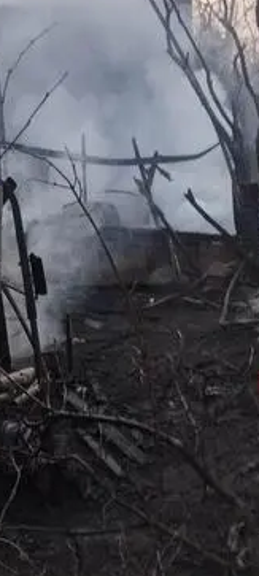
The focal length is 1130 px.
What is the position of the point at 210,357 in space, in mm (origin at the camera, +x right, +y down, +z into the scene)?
(581, 501, 8150)

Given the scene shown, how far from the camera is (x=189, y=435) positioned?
3.46m

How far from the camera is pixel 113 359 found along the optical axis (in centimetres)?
843

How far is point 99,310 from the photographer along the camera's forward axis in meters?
10.8

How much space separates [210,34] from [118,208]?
98.1 inches

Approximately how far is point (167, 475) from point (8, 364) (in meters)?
1.02

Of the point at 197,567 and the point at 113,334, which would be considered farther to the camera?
the point at 113,334

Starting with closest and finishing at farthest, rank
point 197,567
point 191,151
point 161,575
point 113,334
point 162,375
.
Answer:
point 161,575, point 197,567, point 162,375, point 113,334, point 191,151

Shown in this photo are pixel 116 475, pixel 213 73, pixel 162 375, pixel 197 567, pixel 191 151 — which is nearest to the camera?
pixel 197 567

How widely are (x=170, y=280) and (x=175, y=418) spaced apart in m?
6.38

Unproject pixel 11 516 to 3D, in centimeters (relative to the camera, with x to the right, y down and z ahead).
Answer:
(-52, 100, 495)

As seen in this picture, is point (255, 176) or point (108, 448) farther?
point (255, 176)

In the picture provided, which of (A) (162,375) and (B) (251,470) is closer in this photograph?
(B) (251,470)

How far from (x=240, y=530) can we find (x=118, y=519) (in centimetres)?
142

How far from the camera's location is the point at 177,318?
1019 centimetres

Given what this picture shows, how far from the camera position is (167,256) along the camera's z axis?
1201 cm

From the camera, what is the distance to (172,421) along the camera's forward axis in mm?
4581

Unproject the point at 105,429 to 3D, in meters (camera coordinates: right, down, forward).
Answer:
(-0.12, 0.70, 5.62)

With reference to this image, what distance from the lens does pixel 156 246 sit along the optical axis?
1202 centimetres

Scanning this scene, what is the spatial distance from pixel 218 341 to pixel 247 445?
2.99 meters

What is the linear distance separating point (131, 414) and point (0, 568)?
6.15ft

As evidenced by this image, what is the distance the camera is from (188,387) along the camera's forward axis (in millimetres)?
6129

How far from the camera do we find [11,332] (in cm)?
769
